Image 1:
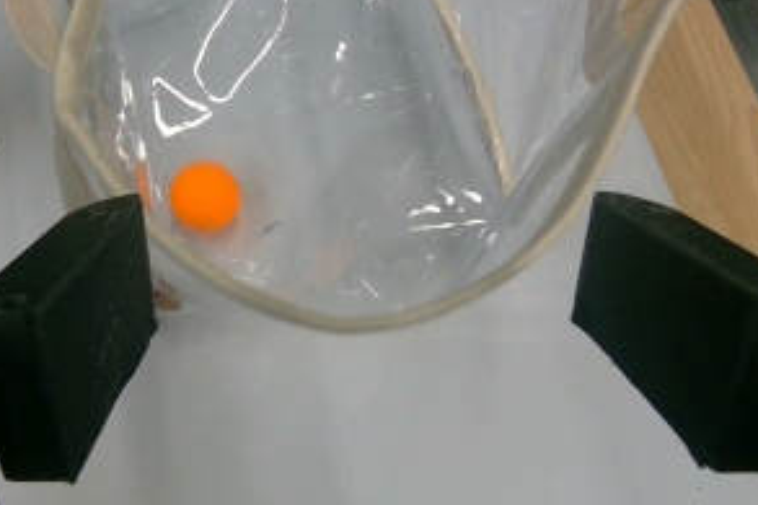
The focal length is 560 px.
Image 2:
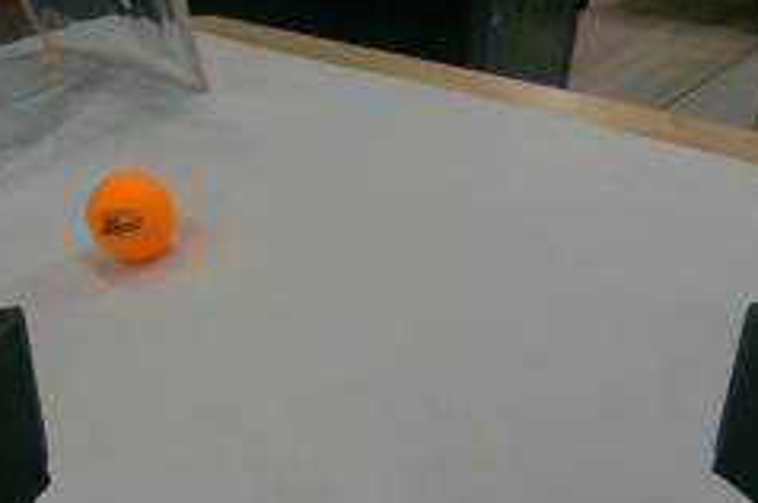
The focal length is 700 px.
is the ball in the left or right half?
left
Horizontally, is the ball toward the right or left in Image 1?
left
